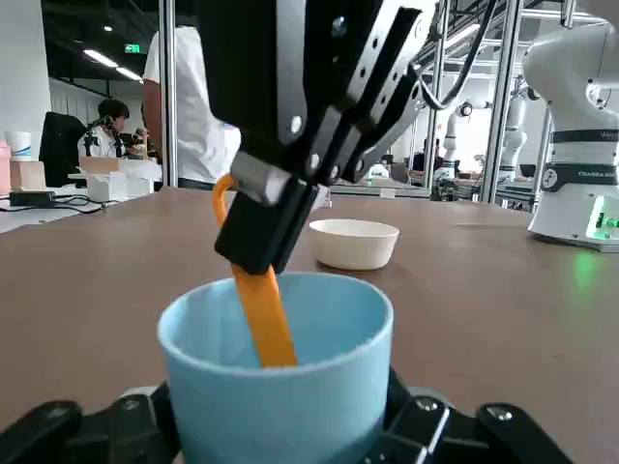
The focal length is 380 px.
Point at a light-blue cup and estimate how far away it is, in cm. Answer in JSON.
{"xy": [280, 386], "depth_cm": 8.6}
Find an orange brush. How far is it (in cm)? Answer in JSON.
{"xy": [262, 313], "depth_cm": 13.8}
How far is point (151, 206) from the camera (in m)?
0.918
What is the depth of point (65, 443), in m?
0.092
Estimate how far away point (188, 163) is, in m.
1.481
